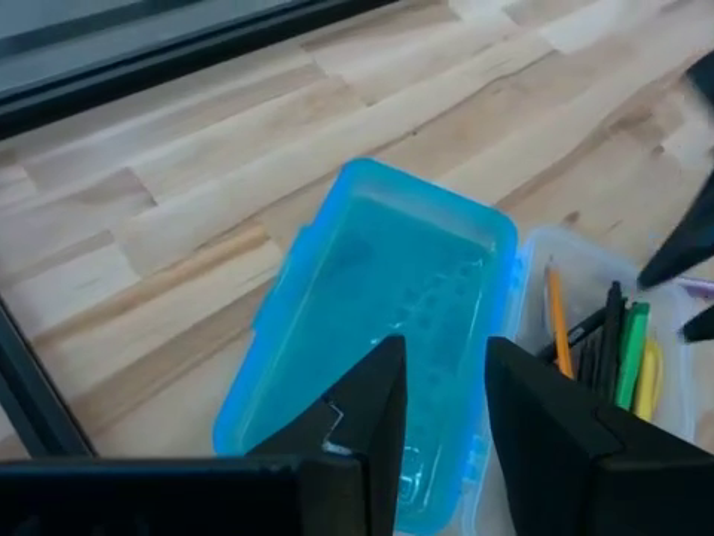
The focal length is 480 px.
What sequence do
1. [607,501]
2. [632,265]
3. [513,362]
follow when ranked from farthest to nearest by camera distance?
[632,265] > [513,362] > [607,501]

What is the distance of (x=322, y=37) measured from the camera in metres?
0.453

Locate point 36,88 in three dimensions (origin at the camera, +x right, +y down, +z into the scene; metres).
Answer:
(-0.238, -0.134, 0.383)

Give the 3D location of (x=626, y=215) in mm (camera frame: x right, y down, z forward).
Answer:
(228, -45, 386)

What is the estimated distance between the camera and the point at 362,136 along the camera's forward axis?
1.302 feet

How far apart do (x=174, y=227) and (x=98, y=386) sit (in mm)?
112

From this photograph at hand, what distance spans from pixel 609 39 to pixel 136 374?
549 millimetres

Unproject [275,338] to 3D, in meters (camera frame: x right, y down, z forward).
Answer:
(-0.052, 0.046, 0.320)

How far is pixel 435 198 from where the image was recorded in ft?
1.201

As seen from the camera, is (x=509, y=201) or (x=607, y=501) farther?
(x=509, y=201)

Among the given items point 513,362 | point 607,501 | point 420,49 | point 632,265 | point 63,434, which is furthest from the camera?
point 420,49

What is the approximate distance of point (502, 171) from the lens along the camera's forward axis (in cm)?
39.7

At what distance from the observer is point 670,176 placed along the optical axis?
16.15 inches

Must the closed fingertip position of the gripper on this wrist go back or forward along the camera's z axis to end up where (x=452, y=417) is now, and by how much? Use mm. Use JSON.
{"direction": "forward", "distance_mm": 198}

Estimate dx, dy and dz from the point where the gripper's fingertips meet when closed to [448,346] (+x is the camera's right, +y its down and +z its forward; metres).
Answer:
(0.043, 0.033, 0.219)

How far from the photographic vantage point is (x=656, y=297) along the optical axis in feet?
1.119

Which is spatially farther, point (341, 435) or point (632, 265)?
point (632, 265)

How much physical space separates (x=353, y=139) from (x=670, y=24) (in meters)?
0.432

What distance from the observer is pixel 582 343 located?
32.5 cm

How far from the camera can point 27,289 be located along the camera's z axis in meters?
0.324

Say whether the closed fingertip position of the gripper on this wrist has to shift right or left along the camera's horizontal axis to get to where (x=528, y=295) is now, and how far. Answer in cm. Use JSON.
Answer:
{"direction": "right", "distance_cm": 10.2}

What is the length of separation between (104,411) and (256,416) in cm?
8.7

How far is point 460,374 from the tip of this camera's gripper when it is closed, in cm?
22.2

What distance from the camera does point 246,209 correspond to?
1.162 feet

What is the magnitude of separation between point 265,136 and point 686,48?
482 millimetres

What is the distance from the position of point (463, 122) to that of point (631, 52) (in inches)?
9.45

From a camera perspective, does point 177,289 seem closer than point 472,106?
Yes
